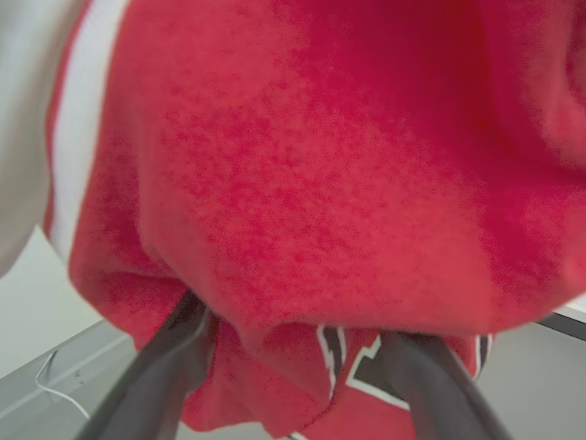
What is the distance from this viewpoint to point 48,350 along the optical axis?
22.92 inches

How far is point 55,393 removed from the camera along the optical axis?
1.927ft

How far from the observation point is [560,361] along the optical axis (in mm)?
630

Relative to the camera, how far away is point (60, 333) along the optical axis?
1.926 ft

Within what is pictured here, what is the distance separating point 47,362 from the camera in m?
0.583

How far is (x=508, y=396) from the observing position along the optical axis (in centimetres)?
59.1

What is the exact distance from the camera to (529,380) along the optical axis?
61.0 centimetres

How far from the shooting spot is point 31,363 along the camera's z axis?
1.860 feet

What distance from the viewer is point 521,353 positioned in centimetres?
66.3
